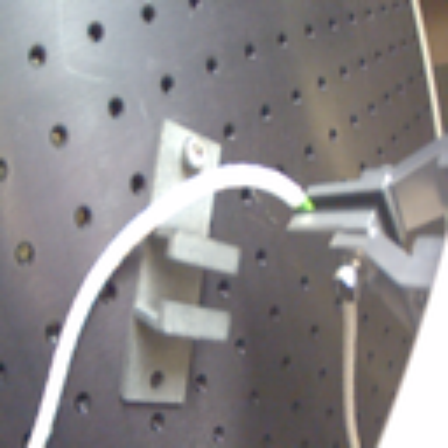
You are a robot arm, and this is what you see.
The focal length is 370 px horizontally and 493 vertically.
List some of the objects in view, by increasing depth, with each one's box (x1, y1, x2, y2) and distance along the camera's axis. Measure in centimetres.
1. gray metal bracket: [122, 122, 238, 402]; 12.3 cm
2. metal screw: [182, 136, 206, 172]; 15.0 cm

